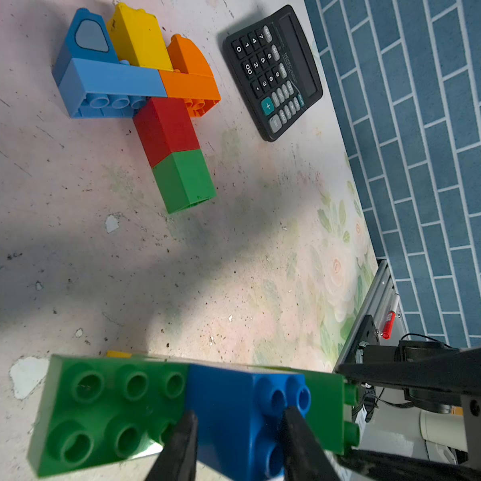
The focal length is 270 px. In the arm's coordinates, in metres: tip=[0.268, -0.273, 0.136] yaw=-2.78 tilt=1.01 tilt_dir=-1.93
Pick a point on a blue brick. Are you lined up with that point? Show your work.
Blue brick: pixel (225, 391)
Going straight down, the gripper lands at: (239, 410)
Gap right in the picture ≈ -0.004 m
Gap up in the picture ≈ 0.006 m
Picture right, in the arm's axes = (cos(yaw), sin(yaw)) = (cos(-2.78), sin(-2.78)) = (-0.935, -0.354)
Picture up, in the arm's axes = (-sin(yaw), cos(yaw)) = (0.354, -0.935)
Move = gap right × picture right + gap up × picture up = -0.004 × (-0.935, -0.354) + 0.006 × (0.354, -0.935) = (0.006, -0.004) m
New position = tip + move = (0.268, -0.273) + (0.006, -0.004) = (0.274, -0.277) m
Length of the move = √(0.006² + (-0.004)²) = 0.007 m
Lined up (within 0.02 m)? 0.007 < 0.02, so yes
